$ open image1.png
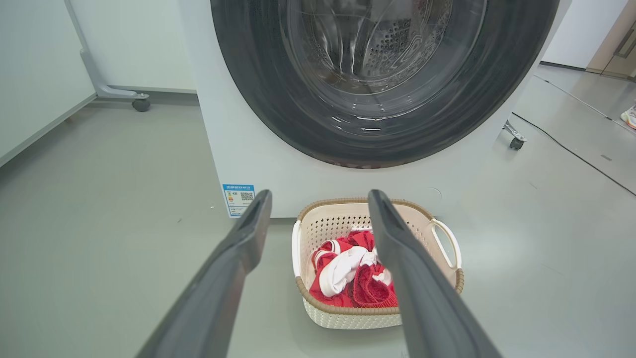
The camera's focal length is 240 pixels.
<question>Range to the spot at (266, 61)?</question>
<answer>36.6cm.</answer>
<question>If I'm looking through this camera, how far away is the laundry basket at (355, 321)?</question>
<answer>40.2cm.</answer>
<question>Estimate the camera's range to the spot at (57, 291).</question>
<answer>46.6cm.</answer>
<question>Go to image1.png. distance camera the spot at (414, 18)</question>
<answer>39.5cm.</answer>
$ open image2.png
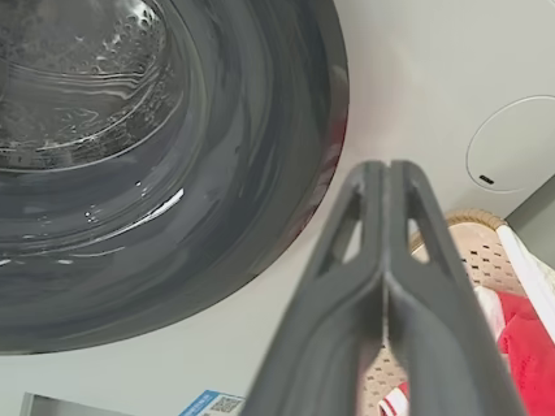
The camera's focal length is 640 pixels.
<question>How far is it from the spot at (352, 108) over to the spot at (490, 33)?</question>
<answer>12.3cm.</answer>
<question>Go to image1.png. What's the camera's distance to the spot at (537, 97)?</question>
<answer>180.3cm.</answer>
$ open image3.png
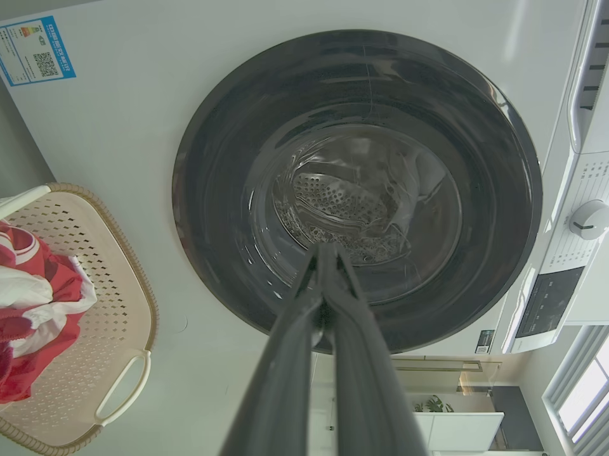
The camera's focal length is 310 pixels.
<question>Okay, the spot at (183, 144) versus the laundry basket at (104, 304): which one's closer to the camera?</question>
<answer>The spot at (183, 144).</answer>
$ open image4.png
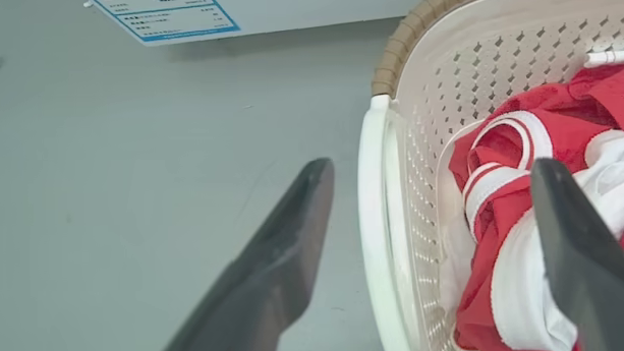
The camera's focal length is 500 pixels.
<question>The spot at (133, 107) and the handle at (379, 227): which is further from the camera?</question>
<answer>The spot at (133, 107).</answer>
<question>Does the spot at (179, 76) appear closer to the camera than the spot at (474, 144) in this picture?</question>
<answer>No.</answer>
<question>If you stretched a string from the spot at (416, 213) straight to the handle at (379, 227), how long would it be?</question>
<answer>5.5cm.</answer>
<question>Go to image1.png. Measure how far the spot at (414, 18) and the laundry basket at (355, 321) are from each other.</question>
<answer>51.6cm.</answer>
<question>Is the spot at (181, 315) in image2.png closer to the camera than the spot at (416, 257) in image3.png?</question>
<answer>No.</answer>
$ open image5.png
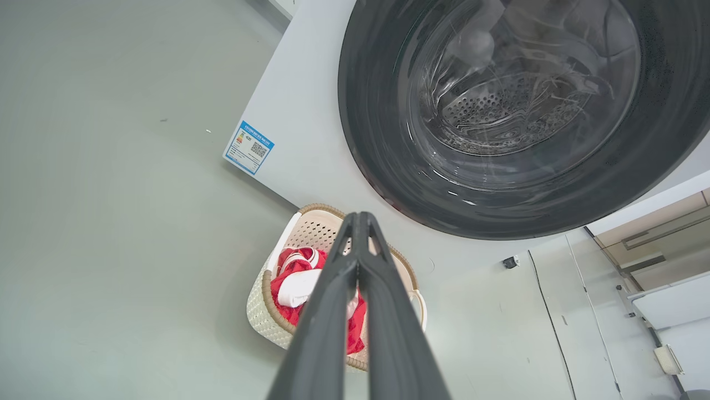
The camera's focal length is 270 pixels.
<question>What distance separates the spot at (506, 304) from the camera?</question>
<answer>114.2cm.</answer>
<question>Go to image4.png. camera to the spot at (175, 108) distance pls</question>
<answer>41.4cm.</answer>
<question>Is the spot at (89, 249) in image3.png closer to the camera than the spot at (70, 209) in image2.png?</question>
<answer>Yes.</answer>
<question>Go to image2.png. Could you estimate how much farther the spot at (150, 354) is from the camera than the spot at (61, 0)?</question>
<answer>18.2cm.</answer>
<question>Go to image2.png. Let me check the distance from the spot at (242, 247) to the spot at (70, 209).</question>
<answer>15.2cm.</answer>
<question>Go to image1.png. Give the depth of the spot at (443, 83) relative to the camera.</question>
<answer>43.4cm.</answer>
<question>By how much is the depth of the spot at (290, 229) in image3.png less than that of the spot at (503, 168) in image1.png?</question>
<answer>50.2cm.</answer>
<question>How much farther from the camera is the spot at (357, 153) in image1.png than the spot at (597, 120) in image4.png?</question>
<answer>18.8cm.</answer>
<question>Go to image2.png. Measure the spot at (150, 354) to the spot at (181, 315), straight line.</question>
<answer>10.0cm.</answer>
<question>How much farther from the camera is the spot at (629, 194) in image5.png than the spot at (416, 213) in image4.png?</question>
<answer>14.9cm.</answer>
